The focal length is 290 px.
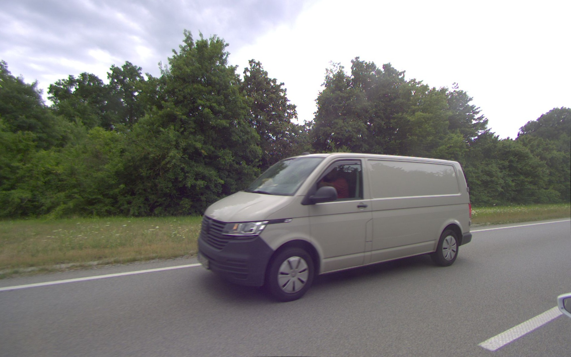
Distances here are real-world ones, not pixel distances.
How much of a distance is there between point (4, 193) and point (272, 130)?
48.7 ft

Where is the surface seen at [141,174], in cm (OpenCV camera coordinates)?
(-780, -30, 1565)

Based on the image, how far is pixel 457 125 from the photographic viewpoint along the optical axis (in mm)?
29818

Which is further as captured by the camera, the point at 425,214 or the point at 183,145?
the point at 183,145

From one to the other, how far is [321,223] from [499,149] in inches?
1488

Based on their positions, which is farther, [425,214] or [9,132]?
[9,132]

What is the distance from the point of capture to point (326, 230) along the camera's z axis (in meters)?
4.15

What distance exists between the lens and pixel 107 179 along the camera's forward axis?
16.3 m

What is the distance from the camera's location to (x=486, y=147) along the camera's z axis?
34.0m

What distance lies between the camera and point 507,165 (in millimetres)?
32737

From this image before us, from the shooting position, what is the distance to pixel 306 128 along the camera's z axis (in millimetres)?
25018

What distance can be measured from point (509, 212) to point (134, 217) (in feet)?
61.6

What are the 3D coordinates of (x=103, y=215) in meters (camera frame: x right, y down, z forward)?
(-9.29, 1.69, 14.73)

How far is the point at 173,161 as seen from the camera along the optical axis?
16503mm

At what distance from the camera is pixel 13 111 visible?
32.1 meters

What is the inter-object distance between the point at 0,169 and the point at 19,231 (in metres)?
5.71

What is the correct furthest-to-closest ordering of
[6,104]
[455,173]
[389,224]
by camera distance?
[6,104] > [455,173] > [389,224]

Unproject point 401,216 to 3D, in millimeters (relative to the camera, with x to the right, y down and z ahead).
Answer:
(1815, 544, 4672)

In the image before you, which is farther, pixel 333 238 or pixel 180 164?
pixel 180 164

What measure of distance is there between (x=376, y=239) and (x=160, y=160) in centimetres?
1443

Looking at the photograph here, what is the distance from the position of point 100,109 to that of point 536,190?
81.1 metres

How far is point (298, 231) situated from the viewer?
4334mm

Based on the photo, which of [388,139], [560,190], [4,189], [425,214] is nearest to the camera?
[425,214]
